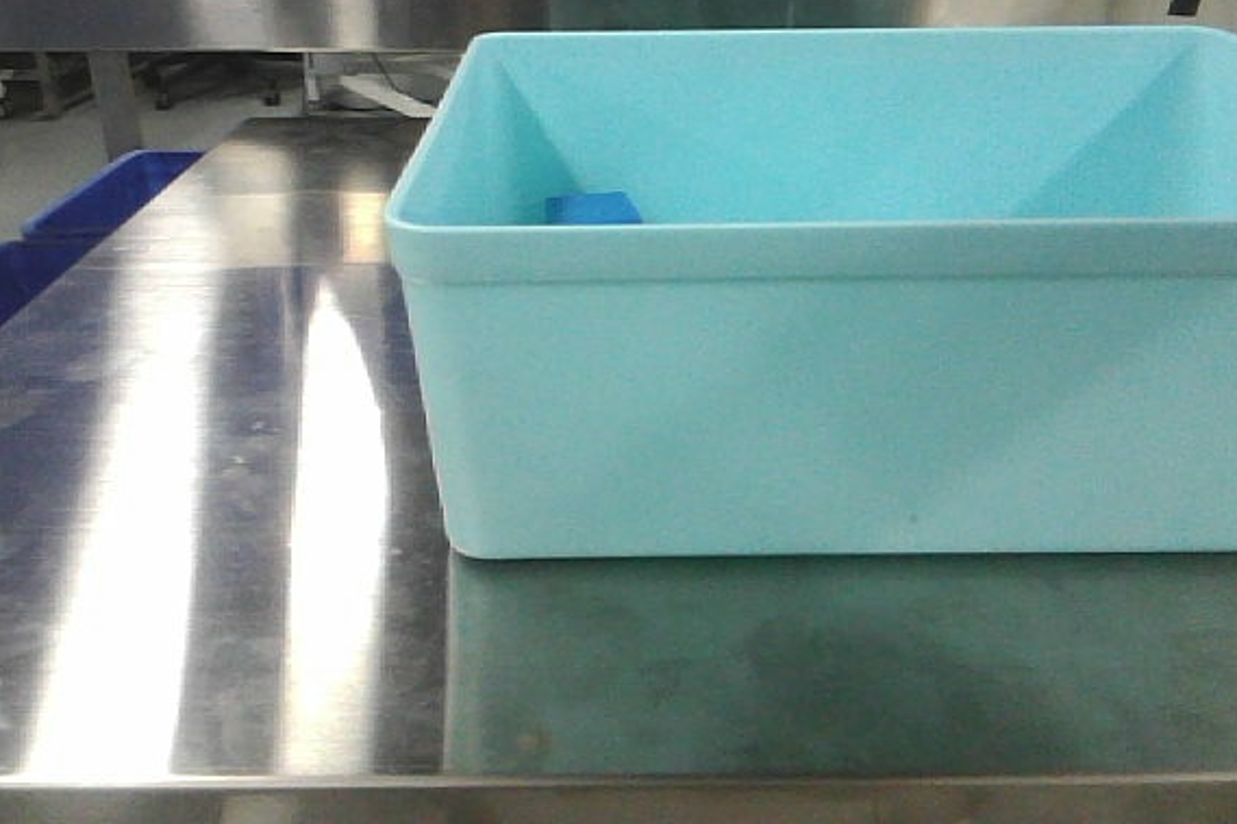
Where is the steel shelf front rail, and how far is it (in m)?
(194, 3), 0.690 m
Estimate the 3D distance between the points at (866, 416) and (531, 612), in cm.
10.6
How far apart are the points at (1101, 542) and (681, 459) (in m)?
0.118
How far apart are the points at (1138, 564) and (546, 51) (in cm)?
30.4
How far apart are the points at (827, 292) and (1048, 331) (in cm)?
5.8
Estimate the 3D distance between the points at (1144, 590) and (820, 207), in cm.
23.2
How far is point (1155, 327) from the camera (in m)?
0.262
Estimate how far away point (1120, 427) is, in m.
0.275
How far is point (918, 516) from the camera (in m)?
0.286
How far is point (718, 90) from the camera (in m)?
0.470
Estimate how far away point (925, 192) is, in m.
0.484
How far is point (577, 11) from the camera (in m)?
0.691
